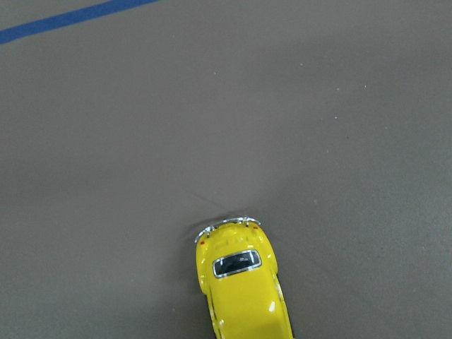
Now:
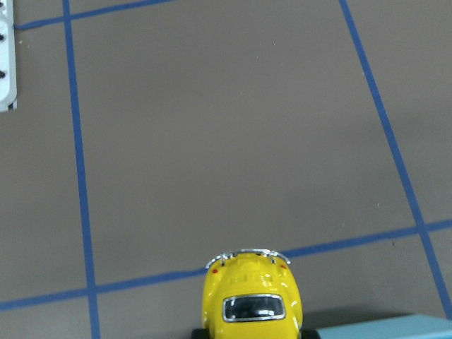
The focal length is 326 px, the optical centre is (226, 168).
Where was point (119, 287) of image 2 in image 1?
out of view
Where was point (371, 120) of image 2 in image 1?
out of view
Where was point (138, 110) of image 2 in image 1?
[104, 250]
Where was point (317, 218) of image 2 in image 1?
out of view
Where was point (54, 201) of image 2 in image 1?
out of view
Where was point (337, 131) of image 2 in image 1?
out of view
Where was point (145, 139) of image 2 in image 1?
[127, 315]
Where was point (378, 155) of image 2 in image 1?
out of view
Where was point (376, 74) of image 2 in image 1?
out of view
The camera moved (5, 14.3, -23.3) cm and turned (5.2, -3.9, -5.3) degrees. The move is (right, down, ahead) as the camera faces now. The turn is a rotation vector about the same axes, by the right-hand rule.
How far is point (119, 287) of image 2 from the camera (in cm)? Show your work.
Match in image 1: out of view, so can't triangulate
Estimated depth ≈ 38.7 cm
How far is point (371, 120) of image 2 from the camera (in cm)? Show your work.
Match in image 1: out of view, so can't triangulate
Estimated depth ≈ 42.6 cm
